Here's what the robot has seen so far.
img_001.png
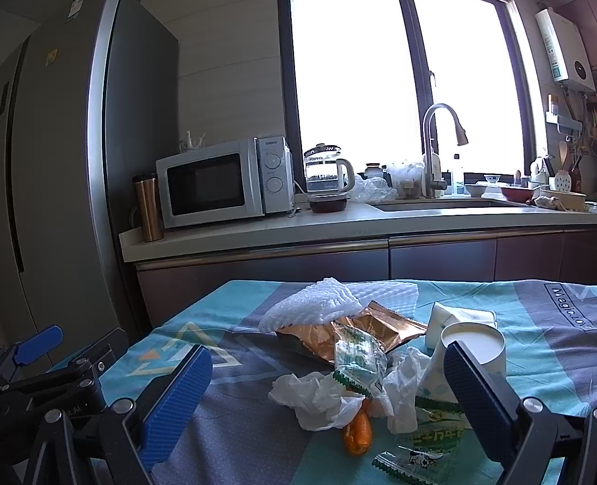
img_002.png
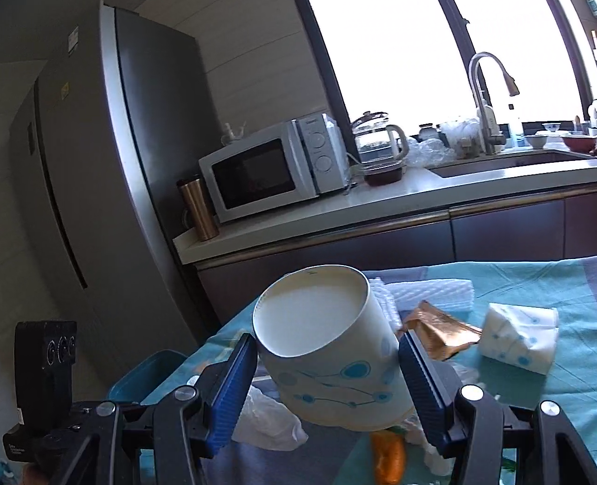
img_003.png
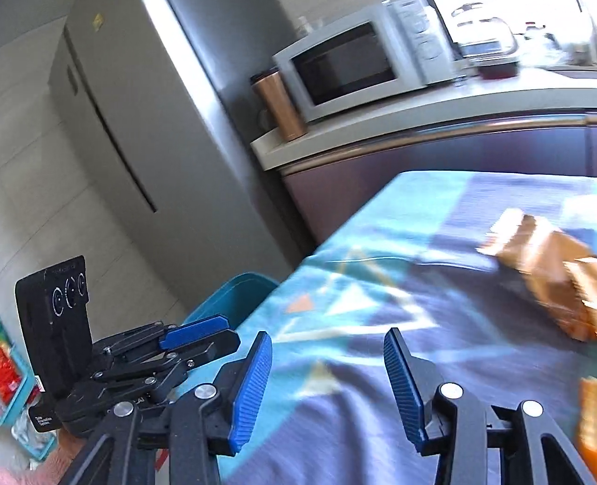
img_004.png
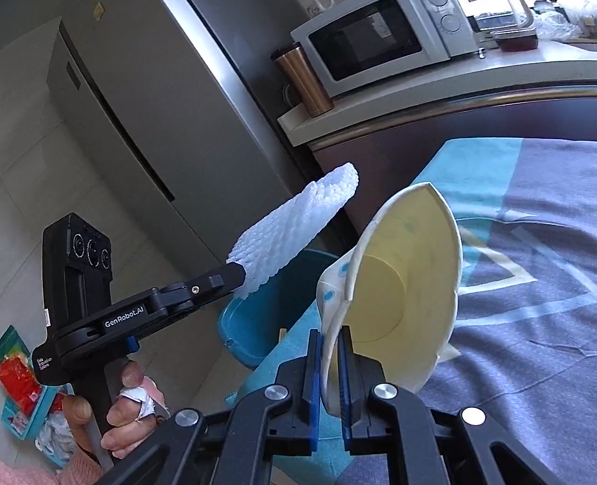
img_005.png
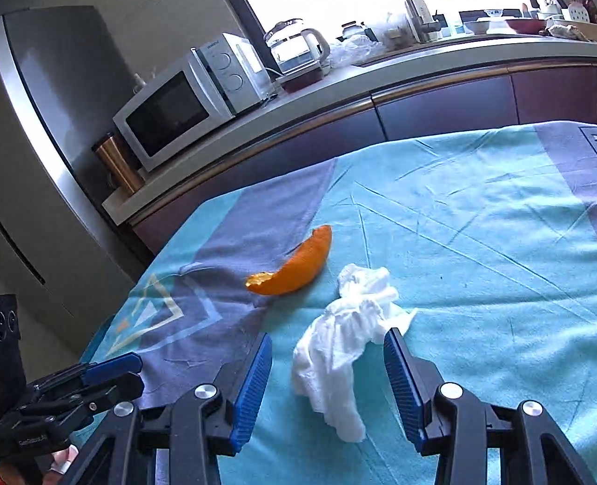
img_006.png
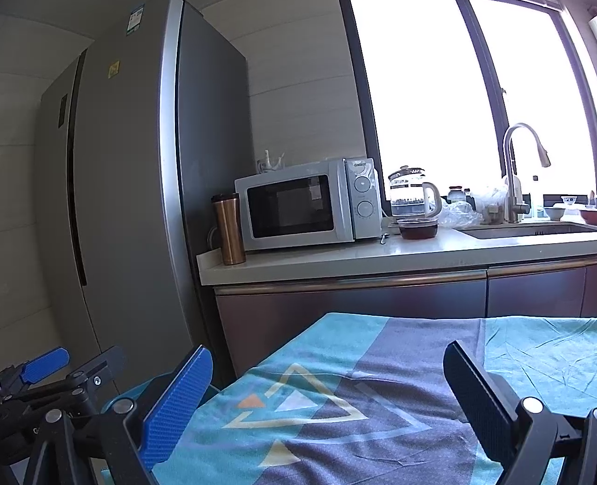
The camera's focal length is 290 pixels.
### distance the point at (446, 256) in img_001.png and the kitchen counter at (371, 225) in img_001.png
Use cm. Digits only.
22.9

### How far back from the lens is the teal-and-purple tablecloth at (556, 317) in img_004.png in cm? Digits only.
12.4

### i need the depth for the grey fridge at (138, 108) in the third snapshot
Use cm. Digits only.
67.2

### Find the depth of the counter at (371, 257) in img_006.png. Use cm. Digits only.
62.9

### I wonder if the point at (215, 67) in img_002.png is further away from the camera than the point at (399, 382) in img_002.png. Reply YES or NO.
YES

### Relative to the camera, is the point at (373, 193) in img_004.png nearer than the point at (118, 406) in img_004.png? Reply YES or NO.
NO

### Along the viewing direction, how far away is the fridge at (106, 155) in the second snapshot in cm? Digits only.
66.6

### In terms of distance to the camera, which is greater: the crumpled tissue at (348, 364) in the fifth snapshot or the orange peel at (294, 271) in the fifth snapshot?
orange peel

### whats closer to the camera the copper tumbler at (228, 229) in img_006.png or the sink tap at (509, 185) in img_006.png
copper tumbler

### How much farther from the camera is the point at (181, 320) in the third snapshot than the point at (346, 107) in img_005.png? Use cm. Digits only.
94.5

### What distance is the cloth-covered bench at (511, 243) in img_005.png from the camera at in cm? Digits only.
15.2

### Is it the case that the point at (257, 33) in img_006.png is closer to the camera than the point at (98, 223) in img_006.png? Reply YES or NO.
NO

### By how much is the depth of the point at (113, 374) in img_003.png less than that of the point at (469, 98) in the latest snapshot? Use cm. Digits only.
92.6

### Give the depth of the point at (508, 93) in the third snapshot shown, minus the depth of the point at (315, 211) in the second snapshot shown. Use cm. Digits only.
-36.1

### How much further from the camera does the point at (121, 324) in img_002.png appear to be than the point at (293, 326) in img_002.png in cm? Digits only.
79.0

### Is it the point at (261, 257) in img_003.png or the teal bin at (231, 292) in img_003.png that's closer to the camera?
teal bin at (231, 292) in img_003.png

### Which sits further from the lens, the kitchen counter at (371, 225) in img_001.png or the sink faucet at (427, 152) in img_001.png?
sink faucet

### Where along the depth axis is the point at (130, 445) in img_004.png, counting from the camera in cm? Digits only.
14.2

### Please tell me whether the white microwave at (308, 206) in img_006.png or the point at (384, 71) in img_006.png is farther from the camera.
point at (384, 71) in img_006.png

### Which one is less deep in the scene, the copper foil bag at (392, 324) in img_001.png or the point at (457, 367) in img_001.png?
point at (457, 367) in img_001.png

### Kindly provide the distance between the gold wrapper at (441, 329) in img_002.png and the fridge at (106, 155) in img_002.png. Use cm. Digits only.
88.7

